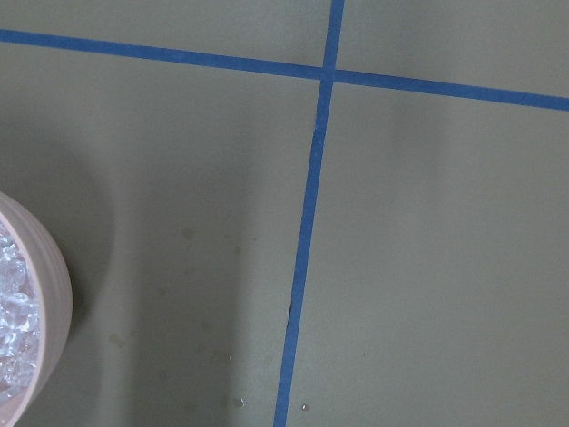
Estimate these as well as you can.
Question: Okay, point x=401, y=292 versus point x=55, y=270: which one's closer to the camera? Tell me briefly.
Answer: Of point x=401, y=292 and point x=55, y=270, the one in front from the camera's view is point x=55, y=270.

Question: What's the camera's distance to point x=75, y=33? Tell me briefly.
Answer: Along the camera's viewing axis, point x=75, y=33 is 0.338 m out.

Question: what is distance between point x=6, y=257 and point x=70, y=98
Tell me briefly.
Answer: The Euclidean distance from point x=6, y=257 to point x=70, y=98 measures 0.134 m.

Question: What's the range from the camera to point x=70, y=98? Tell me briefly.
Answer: Point x=70, y=98 is at a depth of 0.340 m.

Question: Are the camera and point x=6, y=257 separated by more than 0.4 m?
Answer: nope

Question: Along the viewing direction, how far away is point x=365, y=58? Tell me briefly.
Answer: Relative to the camera, point x=365, y=58 sits at a depth of 0.332 m.

